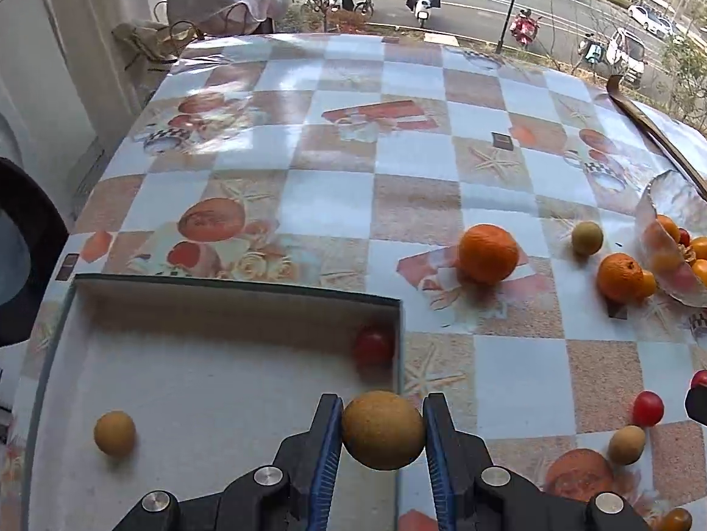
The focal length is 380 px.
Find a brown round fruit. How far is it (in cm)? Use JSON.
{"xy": [384, 431], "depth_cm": 10.4}
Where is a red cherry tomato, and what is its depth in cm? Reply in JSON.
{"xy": [648, 407], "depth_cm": 19.3}
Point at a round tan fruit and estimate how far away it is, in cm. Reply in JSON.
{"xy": [587, 233], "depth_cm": 24.5}
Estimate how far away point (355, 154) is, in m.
0.285
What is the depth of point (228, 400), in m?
0.190
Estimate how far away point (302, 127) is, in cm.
29.7
